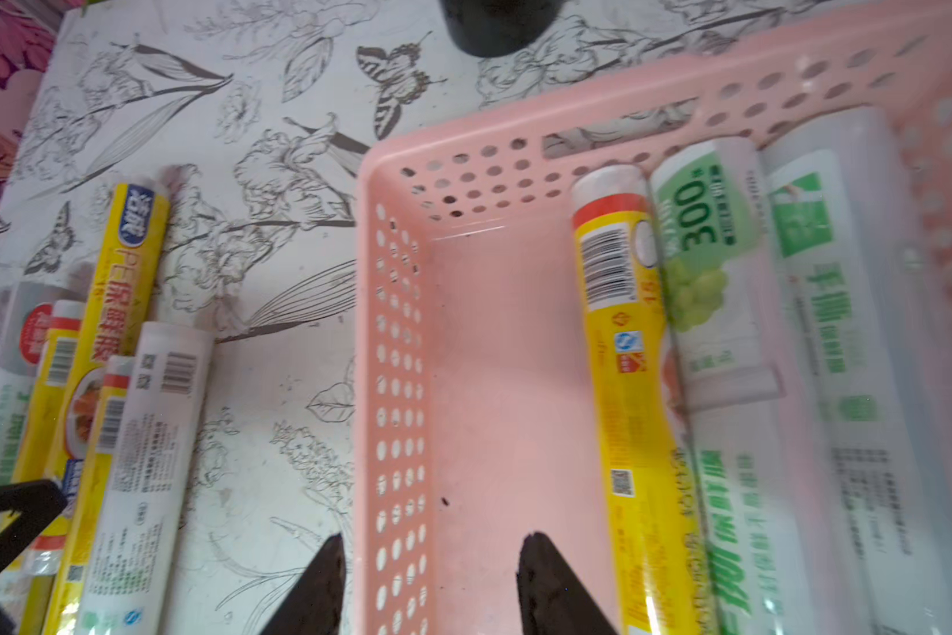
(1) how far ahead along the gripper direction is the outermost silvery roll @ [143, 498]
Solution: Looking down the gripper's axis, the fingertips are behind the outermost silvery roll @ [143, 498] by 5.0 in.
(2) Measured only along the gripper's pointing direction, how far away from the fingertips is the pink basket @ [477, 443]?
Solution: The along-axis distance from the fingertips to the pink basket works out to 4.9 in.
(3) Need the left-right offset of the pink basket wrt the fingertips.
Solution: The left/right displacement of the pink basket relative to the tool tip is 1.0 in right.
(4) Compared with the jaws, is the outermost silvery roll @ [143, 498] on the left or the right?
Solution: To center on the outermost silvery roll @ [143, 498], the arm must translate left.
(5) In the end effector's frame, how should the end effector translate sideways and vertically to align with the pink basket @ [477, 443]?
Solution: To line the gripper up with the pink basket @ [477, 443] in its own frame, it should move 1.0 in right and 2.8 in down.
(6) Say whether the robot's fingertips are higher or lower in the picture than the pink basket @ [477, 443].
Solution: The robot's fingertips are lower in the picture.
